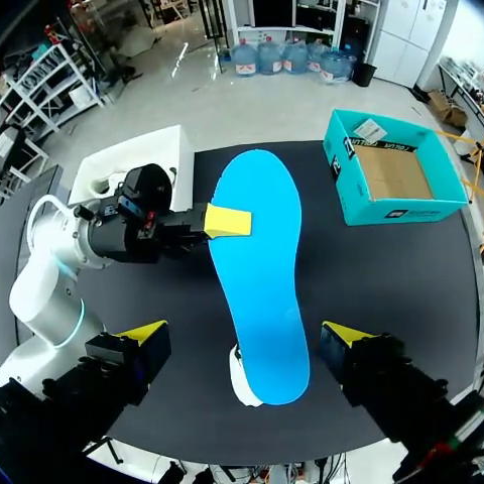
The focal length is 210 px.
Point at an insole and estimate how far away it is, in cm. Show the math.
Position in the image: (261, 282)
Opposite edges: (219, 279), (294, 275)
Span in pixels = sqrt((294 - 219)**2 + (279 - 275)**2) = 75 px
Actual span ~ 6.6 cm
Distance = focal length * actual span / span in pixels = 210 * 6.6 / 75 = 18.5 cm
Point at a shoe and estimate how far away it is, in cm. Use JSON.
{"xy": [238, 377], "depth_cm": 40.4}
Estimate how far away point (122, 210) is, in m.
0.158
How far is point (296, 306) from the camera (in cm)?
17.1
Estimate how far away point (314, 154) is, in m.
0.582
